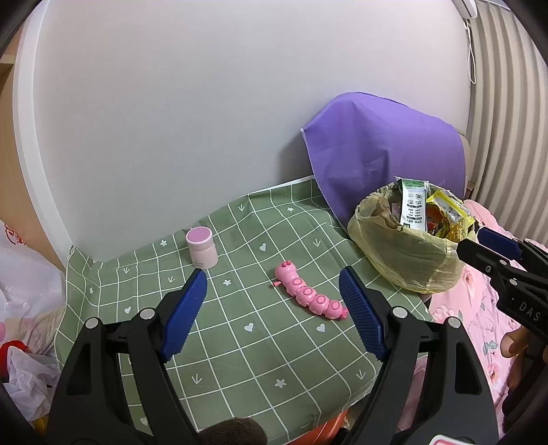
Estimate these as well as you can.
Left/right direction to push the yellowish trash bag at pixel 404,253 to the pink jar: left.
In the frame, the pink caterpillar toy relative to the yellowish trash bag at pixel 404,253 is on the left.
